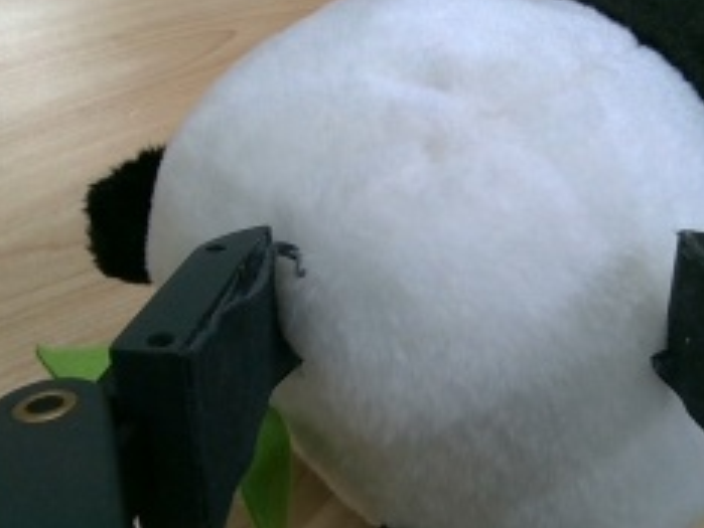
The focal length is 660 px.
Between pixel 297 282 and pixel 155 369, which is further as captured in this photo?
pixel 297 282

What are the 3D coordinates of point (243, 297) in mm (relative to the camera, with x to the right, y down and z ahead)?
(-14, 4, 88)

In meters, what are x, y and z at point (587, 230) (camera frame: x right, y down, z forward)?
(0.041, -0.006, 0.110)

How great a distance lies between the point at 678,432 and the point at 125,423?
0.087 meters

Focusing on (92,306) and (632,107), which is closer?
(632,107)

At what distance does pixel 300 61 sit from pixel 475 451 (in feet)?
0.260

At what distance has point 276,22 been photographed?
0.291m

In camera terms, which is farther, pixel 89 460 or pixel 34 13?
pixel 34 13

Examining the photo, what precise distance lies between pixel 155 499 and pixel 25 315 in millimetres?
135

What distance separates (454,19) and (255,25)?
0.178 m

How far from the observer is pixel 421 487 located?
12.1 cm

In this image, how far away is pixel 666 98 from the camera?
0.123 meters

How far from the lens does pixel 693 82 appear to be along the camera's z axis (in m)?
0.126

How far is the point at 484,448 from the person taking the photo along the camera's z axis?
115mm

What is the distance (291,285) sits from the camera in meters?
0.107

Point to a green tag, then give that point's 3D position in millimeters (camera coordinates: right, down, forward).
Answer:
(77,357), at (-70, 24, 174)

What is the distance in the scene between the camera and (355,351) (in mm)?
119

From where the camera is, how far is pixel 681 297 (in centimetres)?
9.2
